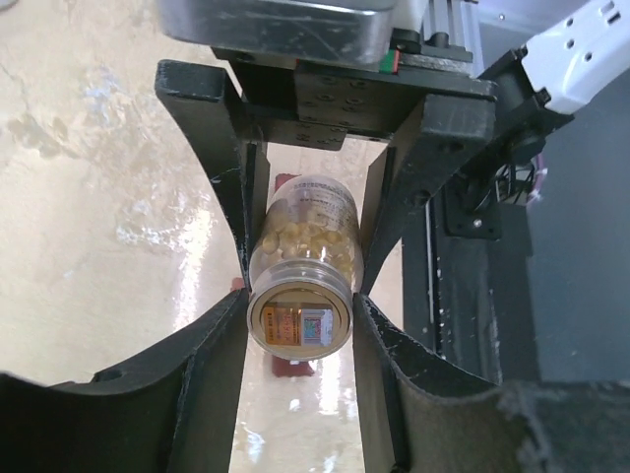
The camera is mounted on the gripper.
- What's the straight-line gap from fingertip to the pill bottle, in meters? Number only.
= 0.017
